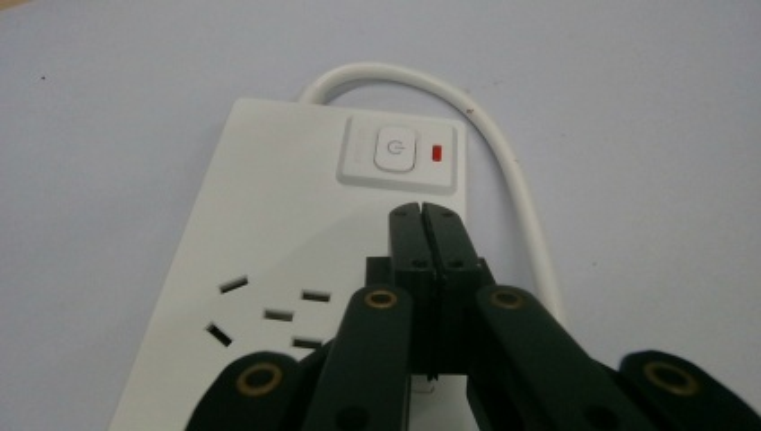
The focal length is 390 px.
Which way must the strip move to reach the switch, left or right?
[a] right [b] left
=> [a]
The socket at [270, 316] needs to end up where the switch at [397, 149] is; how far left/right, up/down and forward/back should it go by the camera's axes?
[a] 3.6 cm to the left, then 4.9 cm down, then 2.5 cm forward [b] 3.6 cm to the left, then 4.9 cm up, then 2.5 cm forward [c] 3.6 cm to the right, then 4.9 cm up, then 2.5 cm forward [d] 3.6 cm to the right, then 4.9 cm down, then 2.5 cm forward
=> [c]
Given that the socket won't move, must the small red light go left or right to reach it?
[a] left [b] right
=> [a]
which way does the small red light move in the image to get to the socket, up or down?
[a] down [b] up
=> [a]
